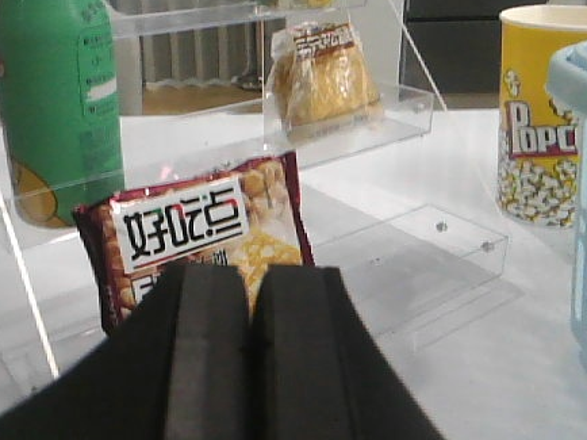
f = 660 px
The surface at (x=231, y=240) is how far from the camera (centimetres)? 38.5
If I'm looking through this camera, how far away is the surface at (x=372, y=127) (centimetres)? 50.9
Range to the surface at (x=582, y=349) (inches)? 17.0
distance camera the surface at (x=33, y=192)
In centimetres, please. 36.4
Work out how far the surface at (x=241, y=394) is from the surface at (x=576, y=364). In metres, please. 0.405
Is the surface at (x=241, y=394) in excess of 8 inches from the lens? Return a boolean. False
